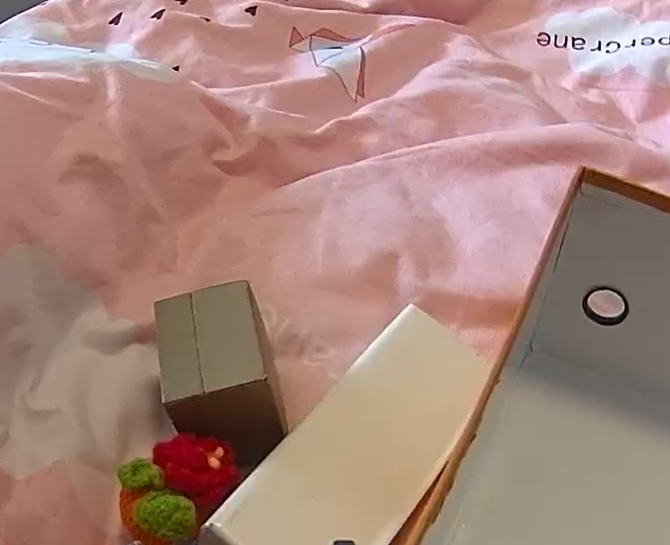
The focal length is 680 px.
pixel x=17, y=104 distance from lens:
0.349 m
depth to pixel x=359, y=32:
0.605 m
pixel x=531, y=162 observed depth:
0.442 m
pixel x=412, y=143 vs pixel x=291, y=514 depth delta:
0.227 m
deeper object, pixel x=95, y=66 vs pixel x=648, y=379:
pixel x=95, y=66
